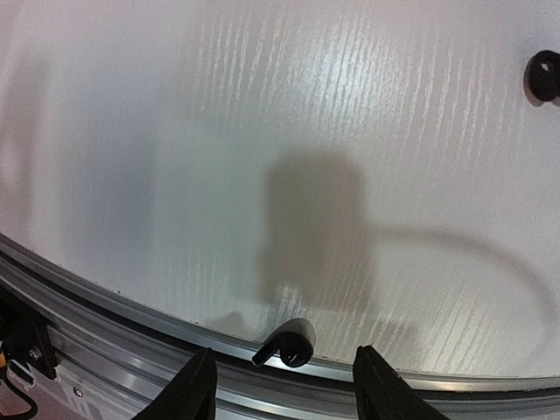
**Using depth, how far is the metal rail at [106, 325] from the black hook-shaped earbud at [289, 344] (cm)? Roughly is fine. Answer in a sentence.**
The distance separating the metal rail at [106, 325] and the black hook-shaped earbud at [289, 344] is roughly 11 centimeters.

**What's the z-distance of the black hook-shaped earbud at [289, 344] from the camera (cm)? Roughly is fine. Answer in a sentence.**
The estimated depth of the black hook-shaped earbud at [289, 344] from the camera is 12 centimeters.

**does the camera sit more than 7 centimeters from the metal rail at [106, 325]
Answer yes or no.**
yes

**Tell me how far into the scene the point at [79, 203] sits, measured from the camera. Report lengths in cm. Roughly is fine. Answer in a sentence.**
In camera coordinates, the point at [79, 203] has a depth of 13 centimeters.

